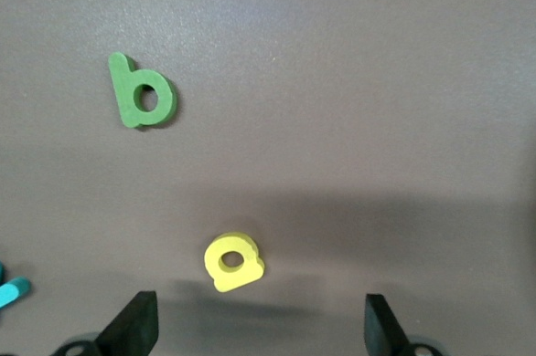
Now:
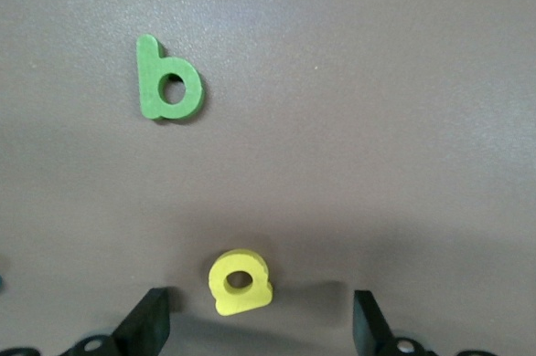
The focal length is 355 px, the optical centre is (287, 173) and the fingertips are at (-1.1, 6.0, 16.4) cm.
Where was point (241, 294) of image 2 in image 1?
[235, 271]
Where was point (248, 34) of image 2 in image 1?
[207, 37]
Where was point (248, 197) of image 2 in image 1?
[230, 185]
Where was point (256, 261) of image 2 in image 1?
[244, 241]
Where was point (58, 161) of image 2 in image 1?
[59, 175]
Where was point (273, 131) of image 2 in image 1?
[243, 123]
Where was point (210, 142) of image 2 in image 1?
[189, 141]
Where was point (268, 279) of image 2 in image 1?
[258, 256]
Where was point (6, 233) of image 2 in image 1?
[27, 243]
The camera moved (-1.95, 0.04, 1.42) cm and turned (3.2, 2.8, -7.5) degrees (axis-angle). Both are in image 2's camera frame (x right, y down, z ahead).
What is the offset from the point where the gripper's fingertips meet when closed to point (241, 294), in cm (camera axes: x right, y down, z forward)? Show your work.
Match in image 1: (235, 271)
Lens distortion: small
Without the rotation = (235, 271) rotated by (-3.2, -2.8, 7.5) degrees = (202, 285)
Shift in x = 202 - 241 = -39 px
Pixels from centre = 202 - 287 = -85 px
Depth = (focal length * move right - pixels from centre * move ahead) / shift = (355 * (-1.95) - (-85) * 1.42) / (-39) = (-692.25 - (-120.7)) / (-39) = -571.55 / (-39) = 14.7 cm
Right of the camera = (x - centre x) * depth / focal length = (241 - 287) * 14.7 / 355 = -1.9 cm
Down from the camera = (y - centre y) * depth / focal length = (294 - 173) * 14.7 / 355 = 5.0 cm
Offset = (right, down, depth) - fingertips = (-1.9, 5.0, 14.7) - (-1.1, 6.0, 16.4) = (-0.8, -1.0, -1.7) cm
Between the fingers? maybe
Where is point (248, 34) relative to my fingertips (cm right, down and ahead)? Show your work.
Match in image 1: (207, 37)
Lens distortion: small
Without the rotation = (207, 37) rotated by (-3.2, -2.8, 7.5) degrees = (208, 48)
Shift in x = 208 - 248 = -40 px
Pixels from centre = 208 - 287 = -79 px
Depth = (focal length * move right - pixels from centre * move ahead) / shift = (355 * (-1.95) - (-79) * 1.42) / (-40) = (-692.25 - (-112.18)) / (-40) = -580.07 / (-40) = 14.5 cm
Right of the camera = (x - centre x) * depth / focal length = (248 - 287) * 14.5 / 355 = -1.6 cm
Down from the camera = (y - centre y) * depth / focal length = (34 - 173) * 14.5 / 355 = -5.7 cm
Offset = (right, down, depth) - fingertips = (-1.6, -5.7, 14.5) - (-1.1, 6.0, 16.4) = (-0.5, -11.7, -1.9) cm
Between the fingers? no
